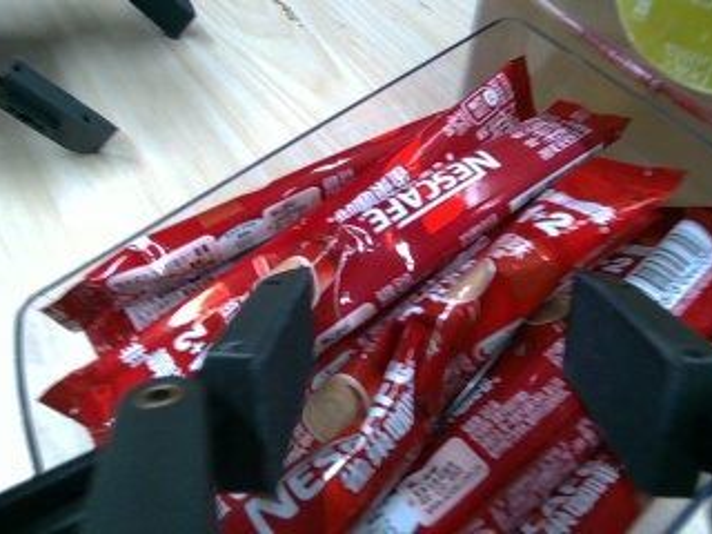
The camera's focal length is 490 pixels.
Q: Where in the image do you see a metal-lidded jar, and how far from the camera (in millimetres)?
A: Metal-lidded jar not visible
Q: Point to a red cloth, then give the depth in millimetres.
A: No red cloth in this image
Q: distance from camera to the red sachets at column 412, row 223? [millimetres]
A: 118 mm
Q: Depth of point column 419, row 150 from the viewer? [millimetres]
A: 132 mm
